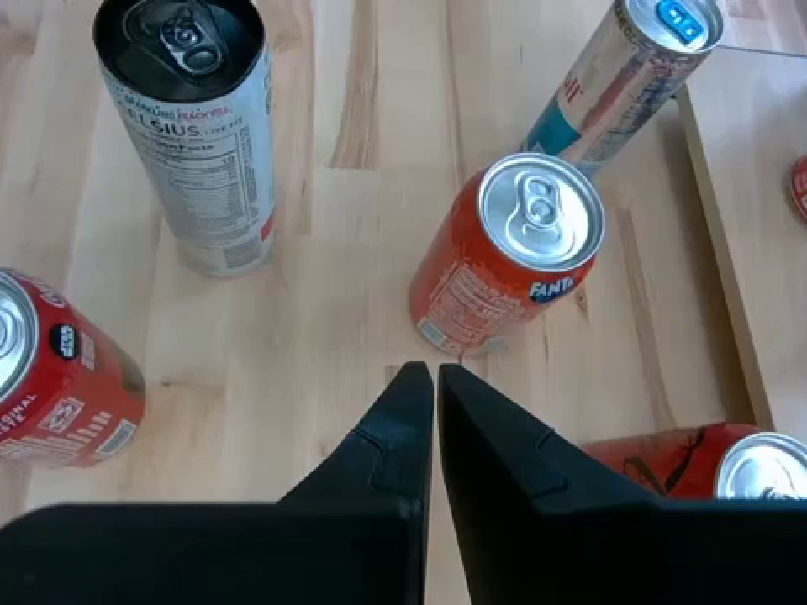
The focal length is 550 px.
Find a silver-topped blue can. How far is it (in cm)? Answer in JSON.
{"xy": [656, 36], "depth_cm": 25.1}
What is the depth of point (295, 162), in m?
0.35
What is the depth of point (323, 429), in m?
0.29
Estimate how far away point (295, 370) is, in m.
0.30
